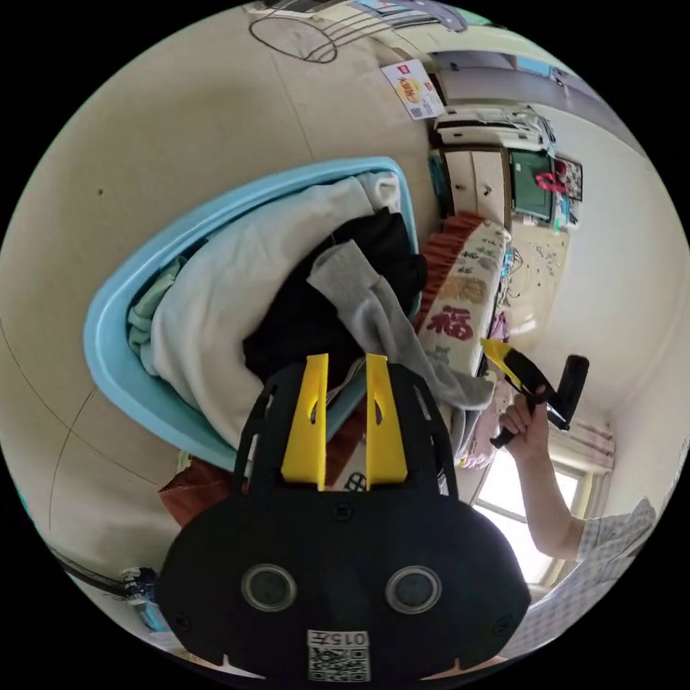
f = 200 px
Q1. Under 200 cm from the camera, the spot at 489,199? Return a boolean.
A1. true

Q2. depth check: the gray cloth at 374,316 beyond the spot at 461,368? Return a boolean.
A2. false

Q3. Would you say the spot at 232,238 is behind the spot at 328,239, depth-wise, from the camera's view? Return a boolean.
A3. false

